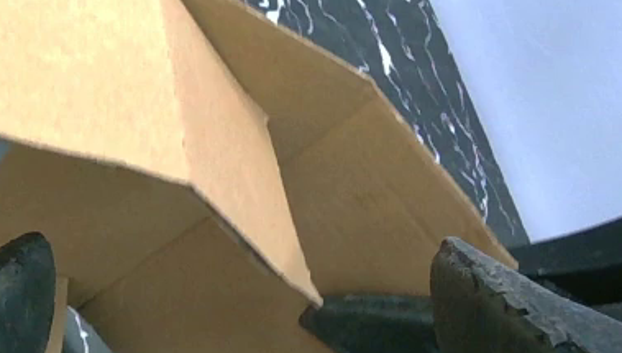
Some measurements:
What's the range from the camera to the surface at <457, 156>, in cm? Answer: about 59.2cm
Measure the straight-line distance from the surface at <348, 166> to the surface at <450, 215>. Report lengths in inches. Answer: about 1.2in
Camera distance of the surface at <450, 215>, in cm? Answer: about 19.3cm
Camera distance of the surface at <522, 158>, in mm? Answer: about 658mm
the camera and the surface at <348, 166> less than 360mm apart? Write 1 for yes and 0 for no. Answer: 1
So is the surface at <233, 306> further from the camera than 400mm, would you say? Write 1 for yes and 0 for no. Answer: 0
